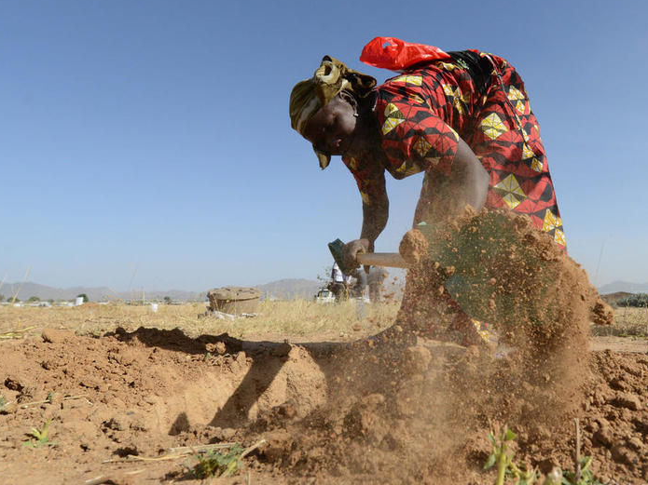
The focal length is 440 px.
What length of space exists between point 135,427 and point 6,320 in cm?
327

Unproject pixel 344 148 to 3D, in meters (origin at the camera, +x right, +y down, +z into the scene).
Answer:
(0.11, -0.48, 2.26)

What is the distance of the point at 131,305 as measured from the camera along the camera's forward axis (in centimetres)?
702

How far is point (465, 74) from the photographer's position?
2.11m

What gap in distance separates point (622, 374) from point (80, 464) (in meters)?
1.75

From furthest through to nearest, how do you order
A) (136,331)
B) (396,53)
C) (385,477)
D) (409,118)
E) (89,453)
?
1. (136,331)
2. (396,53)
3. (409,118)
4. (89,453)
5. (385,477)

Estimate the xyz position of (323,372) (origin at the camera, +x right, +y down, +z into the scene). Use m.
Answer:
(0.00, 0.74, 2.50)

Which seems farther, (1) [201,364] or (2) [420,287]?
(1) [201,364]

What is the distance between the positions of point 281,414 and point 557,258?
3.62 feet

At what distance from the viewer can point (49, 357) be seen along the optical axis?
2.17m

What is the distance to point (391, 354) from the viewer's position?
1.73m

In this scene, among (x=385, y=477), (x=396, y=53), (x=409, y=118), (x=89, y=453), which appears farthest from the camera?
(x=396, y=53)

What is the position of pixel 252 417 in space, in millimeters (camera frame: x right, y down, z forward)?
(-371, 911, 2317)

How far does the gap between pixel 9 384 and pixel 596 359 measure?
238 centimetres

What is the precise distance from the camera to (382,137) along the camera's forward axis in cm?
188

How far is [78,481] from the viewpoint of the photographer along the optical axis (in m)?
1.18

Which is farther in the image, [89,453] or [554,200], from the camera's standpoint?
[554,200]

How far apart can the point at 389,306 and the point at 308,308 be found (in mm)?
1232

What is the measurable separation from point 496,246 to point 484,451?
66 cm

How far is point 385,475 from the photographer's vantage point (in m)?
1.06

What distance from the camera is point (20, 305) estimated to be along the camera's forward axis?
7463mm

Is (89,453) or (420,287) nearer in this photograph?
(89,453)

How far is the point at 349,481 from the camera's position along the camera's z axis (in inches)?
42.2
